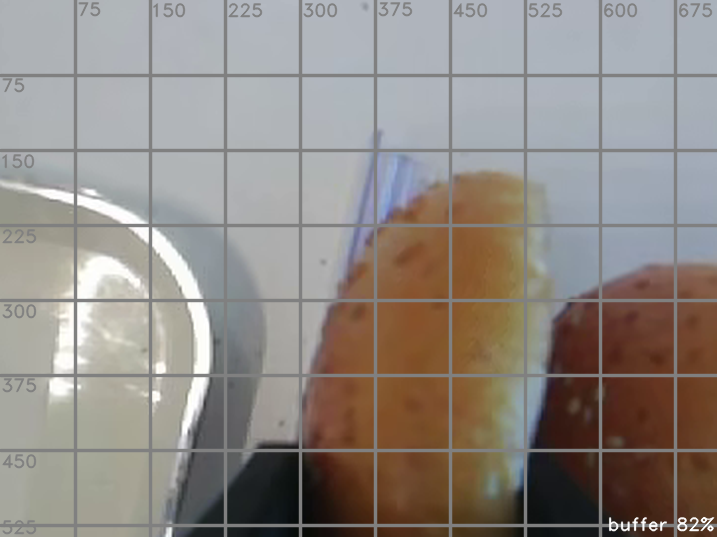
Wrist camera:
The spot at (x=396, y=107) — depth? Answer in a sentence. From the viewpoint of this photo, the spot at (x=396, y=107) is 0.200 m away.
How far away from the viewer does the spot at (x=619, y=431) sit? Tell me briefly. The depth at the spot at (x=619, y=431) is 0.118 m.
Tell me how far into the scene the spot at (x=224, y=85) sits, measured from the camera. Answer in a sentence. Along the camera's viewing axis, the spot at (x=224, y=85) is 0.199 m out.
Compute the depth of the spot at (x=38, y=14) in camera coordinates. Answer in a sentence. The distance from the camera to the spot at (x=38, y=14) is 0.198 m.
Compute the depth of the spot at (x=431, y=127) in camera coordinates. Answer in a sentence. The spot at (x=431, y=127) appears at a camera distance of 0.201 m.
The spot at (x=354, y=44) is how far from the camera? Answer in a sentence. In this image, the depth of the spot at (x=354, y=44) is roughly 0.200 m.
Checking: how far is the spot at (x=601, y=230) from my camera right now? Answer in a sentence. Along the camera's viewing axis, the spot at (x=601, y=230) is 0.201 m out.
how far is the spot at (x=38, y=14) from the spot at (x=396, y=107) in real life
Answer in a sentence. A straight line from the spot at (x=396, y=107) to the spot at (x=38, y=14) would be 0.073 m long.
